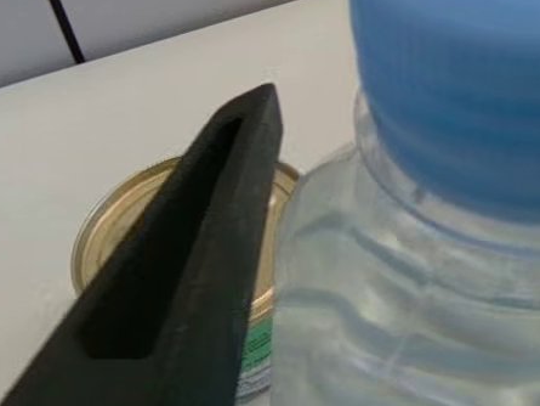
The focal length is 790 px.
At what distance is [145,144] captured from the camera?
30.9 cm

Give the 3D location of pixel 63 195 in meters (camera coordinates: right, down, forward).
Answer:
(-0.068, -0.004, 0.297)

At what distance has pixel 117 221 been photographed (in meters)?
0.232

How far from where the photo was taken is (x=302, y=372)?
213mm

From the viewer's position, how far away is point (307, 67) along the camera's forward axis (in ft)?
1.072

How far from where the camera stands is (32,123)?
1.072 ft

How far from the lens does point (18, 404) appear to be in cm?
7.8

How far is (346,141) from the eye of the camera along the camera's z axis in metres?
0.292

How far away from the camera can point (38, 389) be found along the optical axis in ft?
0.258

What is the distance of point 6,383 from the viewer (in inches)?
9.71
